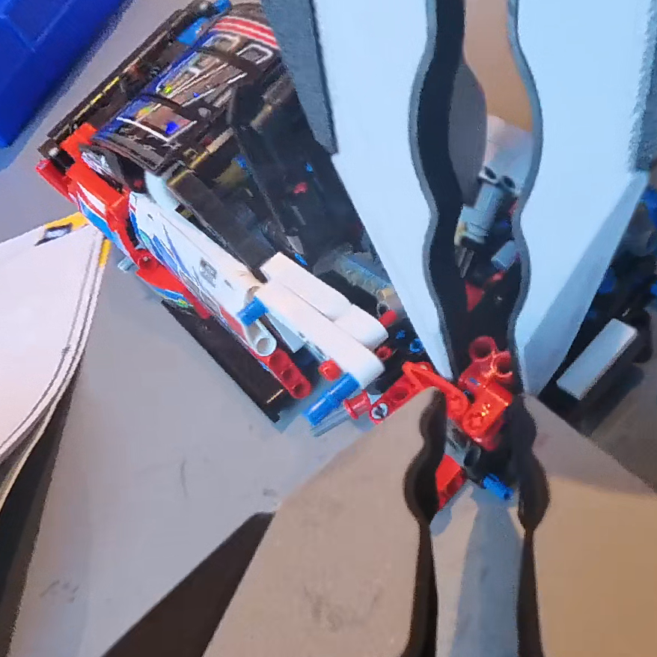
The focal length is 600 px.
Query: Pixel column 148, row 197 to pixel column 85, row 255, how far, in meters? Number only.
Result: 0.122
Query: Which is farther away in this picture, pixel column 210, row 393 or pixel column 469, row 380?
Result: pixel column 210, row 393
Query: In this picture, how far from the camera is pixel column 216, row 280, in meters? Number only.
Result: 0.216
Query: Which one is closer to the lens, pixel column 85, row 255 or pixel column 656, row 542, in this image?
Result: pixel column 656, row 542
